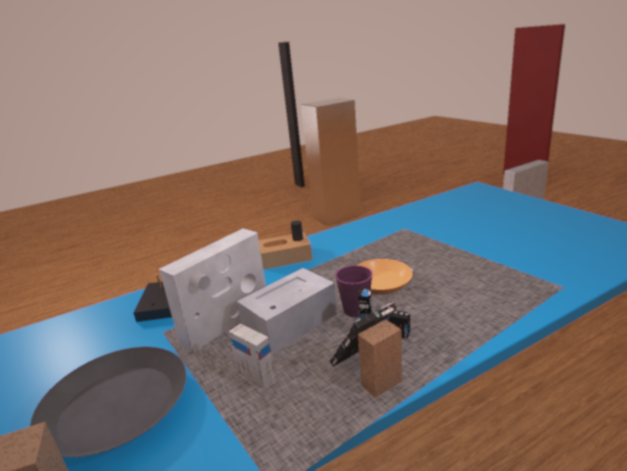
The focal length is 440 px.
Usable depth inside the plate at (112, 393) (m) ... 0.024
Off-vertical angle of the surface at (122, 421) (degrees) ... 90
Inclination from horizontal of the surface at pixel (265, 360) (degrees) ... 89
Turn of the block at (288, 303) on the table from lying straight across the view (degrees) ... 42
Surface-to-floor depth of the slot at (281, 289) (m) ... 0.006
